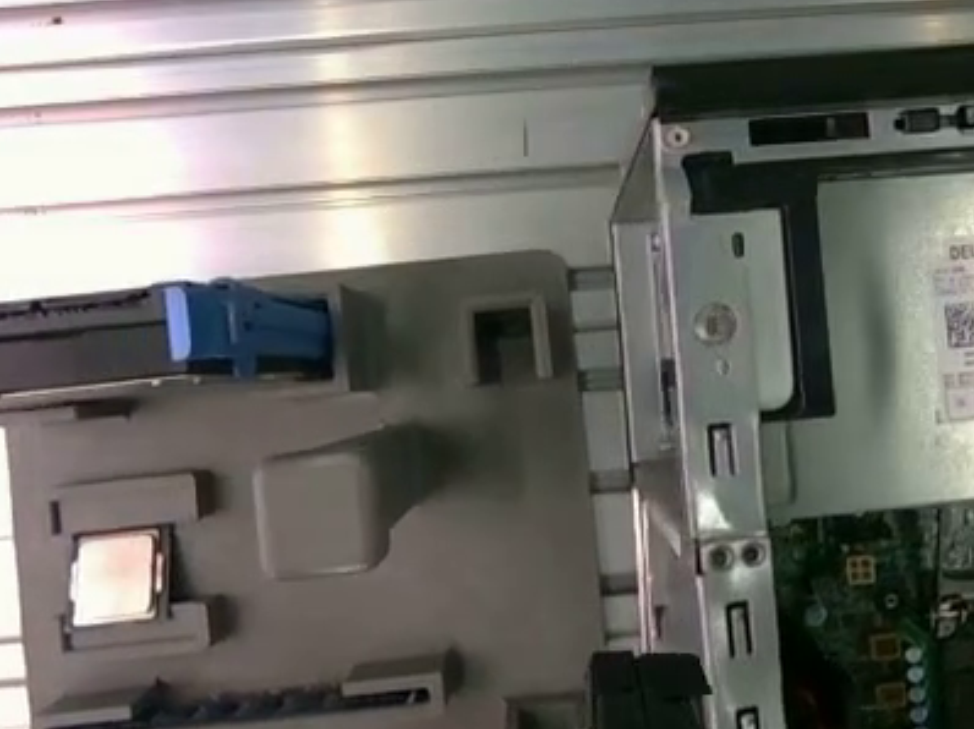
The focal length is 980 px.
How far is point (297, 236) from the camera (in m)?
0.380
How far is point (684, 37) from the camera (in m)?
0.388
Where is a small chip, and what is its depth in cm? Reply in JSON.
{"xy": [118, 568], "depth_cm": 35.6}
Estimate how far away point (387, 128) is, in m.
0.383
